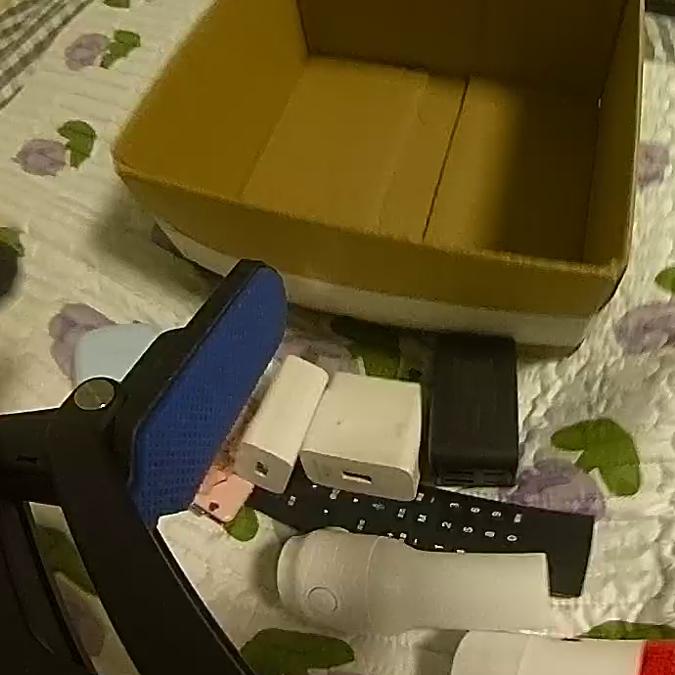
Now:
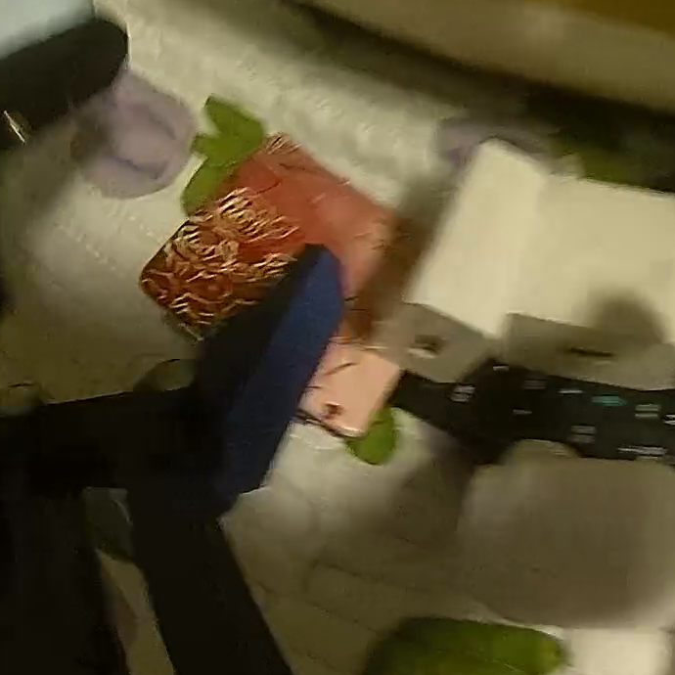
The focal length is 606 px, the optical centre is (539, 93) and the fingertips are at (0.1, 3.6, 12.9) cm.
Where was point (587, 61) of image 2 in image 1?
[349, 305]
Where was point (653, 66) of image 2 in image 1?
[393, 308]
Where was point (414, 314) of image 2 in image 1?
[250, 451]
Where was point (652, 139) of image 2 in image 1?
[414, 344]
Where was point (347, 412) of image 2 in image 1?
[223, 508]
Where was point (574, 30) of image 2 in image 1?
[335, 292]
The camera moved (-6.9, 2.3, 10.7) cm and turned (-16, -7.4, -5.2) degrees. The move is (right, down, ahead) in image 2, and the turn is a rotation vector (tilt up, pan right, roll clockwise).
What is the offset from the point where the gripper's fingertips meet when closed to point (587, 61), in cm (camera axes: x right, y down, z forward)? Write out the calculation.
Match in image 1: (349, 305)
Lens distortion: too large to triangulate
Depth by eye ≈ 16.8 cm
Right of the camera = (x - centre x) · depth / focal length = (587 - 539) · 16.8 / 606 = 1.3 cm
Down from the camera = (y - centre y) · depth / focal length = (61 - 93) · 16.8 / 606 = -0.9 cm
Offset = (right, down, depth) - fingertips = (1.3, -0.9, 16.8) - (0.1, 3.6, 12.9) = (1.2, -4.5, 3.9) cm
Would the fingertips close on that exact spot? no
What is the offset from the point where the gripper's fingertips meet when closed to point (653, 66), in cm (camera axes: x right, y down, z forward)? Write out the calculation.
Match in image 1: (393, 308)
Lens distortion: too large to triangulate
Depth by eye ≈ 16.1 cm
Right of the camera = (x - centre x) · depth / focal length = (653 - 539) · 16.1 / 606 = 3.0 cm
Down from the camera = (y - centre y) · depth / focal length = (66 - 93) · 16.1 / 606 = -0.7 cm
Offset = (right, down, depth) - fingertips = (3.0, -0.7, 16.1) - (0.1, 3.6, 12.9) = (2.9, -4.3, 3.2) cm
Would the fingertips close on that exact spot? no
